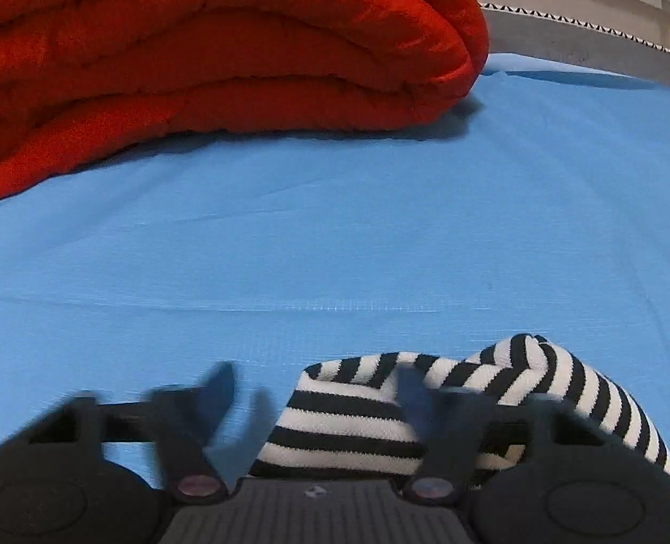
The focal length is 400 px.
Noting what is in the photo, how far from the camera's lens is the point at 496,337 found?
0.204m

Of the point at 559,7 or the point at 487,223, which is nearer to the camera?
the point at 487,223

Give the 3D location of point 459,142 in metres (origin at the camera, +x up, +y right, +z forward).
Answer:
(0.110, 0.107, 0.316)

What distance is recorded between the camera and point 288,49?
0.240 m

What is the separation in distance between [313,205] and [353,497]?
0.233 meters

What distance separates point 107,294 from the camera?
0.772 feet

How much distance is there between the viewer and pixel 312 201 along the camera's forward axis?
277 mm

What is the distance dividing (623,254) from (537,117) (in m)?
0.180

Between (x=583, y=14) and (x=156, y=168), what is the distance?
81.2cm

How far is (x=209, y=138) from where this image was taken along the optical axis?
33.7 cm

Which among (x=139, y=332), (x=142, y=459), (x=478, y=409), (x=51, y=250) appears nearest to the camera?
(x=478, y=409)

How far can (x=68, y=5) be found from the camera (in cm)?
17.9

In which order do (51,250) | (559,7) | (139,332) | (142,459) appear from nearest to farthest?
1. (142,459)
2. (139,332)
3. (51,250)
4. (559,7)

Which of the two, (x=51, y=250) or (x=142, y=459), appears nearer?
(x=142, y=459)

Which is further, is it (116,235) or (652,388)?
(116,235)

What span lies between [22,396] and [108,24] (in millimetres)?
254

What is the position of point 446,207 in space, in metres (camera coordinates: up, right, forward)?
(0.045, 0.078, 0.268)

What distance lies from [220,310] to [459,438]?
0.577ft

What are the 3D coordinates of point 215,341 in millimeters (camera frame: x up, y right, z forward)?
(-39, -66, 212)

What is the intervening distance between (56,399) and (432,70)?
33.3 centimetres

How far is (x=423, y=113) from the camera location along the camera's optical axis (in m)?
0.290

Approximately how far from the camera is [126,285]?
0.785ft

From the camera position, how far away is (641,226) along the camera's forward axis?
9.72 inches
